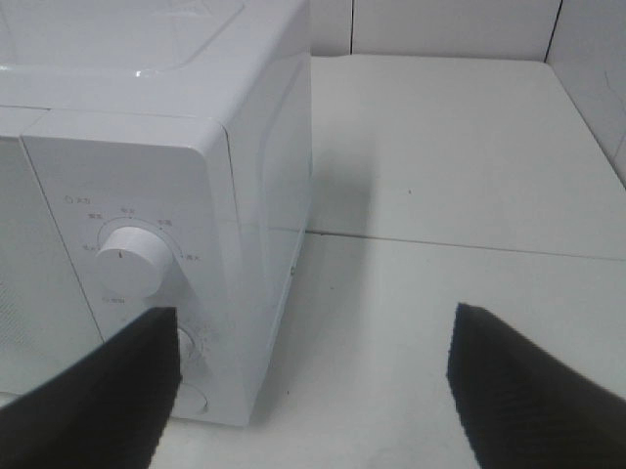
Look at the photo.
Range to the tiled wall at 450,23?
954 millimeters
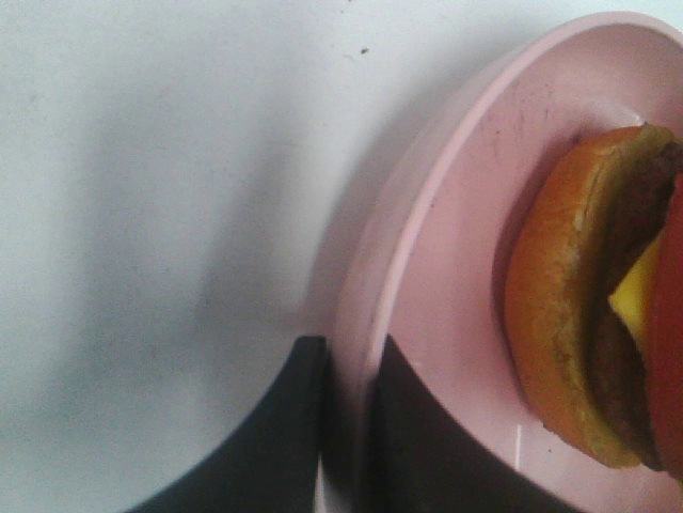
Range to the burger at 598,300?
136 millimeters
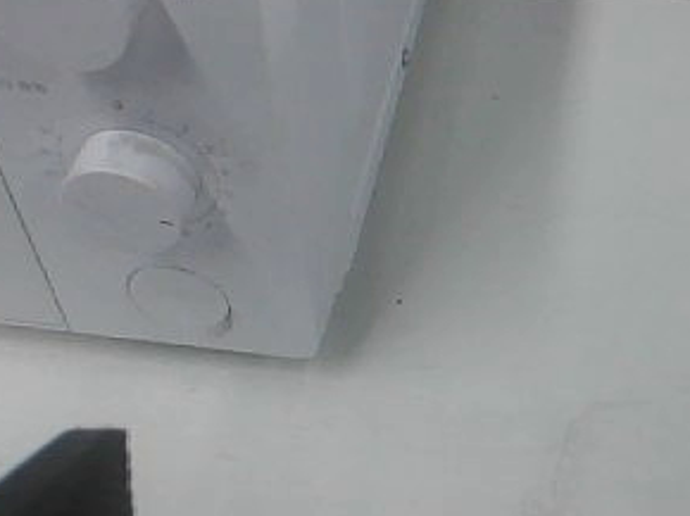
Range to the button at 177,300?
414 millimeters
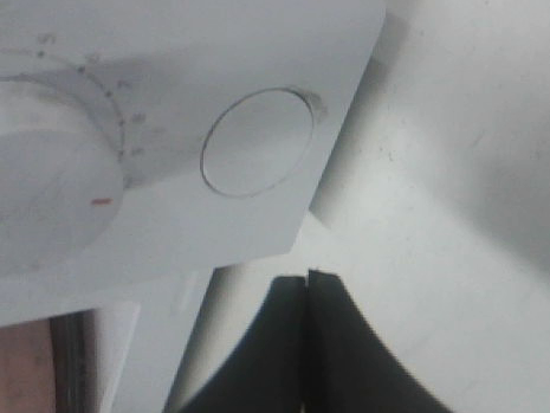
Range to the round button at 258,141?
163 millimeters
